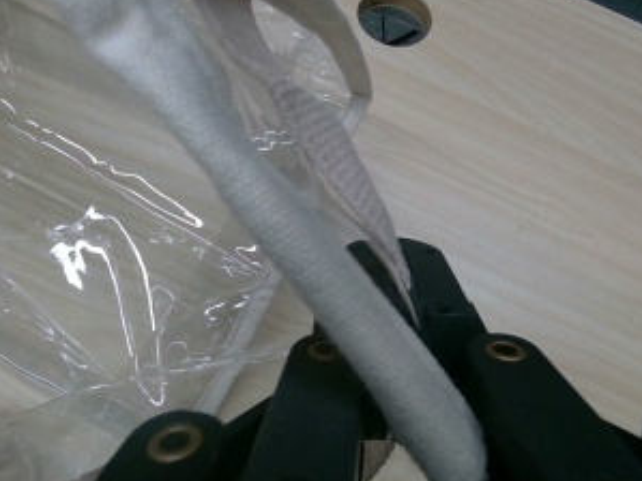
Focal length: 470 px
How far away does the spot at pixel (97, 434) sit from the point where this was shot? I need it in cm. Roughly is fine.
22 cm

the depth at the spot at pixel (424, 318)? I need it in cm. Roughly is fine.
8 cm

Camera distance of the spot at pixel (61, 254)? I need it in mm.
247 mm

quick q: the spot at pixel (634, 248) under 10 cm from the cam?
no

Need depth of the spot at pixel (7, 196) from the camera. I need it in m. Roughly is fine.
0.25 m

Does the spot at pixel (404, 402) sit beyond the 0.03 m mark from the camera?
yes

